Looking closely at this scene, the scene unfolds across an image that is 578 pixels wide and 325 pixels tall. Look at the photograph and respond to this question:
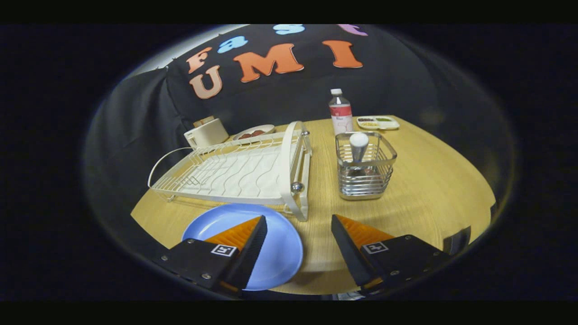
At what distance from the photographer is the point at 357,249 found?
74mm

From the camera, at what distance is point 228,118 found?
709 mm

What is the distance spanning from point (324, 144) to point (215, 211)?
34.8cm

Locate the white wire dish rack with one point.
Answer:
[239, 171]

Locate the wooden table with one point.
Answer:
(433, 180)

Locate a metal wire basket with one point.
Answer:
[365, 169]

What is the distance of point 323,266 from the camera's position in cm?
15.0

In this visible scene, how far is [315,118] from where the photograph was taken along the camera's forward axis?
0.661 m

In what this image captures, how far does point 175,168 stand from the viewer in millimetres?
366

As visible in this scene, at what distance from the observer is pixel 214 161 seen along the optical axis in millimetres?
480

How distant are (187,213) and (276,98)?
633mm

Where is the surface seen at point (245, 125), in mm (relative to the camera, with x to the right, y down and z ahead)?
(-252, -264, 729)

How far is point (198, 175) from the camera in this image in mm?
416

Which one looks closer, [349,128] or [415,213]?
[415,213]

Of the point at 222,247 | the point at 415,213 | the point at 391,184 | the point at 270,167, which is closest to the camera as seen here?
the point at 222,247

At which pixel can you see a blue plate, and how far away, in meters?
[275, 248], 0.176 meters

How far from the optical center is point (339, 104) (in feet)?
1.145

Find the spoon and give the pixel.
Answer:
(359, 144)

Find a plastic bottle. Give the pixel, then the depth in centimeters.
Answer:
(340, 113), 36.2 centimeters

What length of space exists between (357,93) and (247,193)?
657 mm

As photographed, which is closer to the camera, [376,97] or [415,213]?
[415,213]

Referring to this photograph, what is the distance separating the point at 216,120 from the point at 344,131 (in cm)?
56.7

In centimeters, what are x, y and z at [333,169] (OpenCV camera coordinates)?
(9.1, 0.1, 32.1)
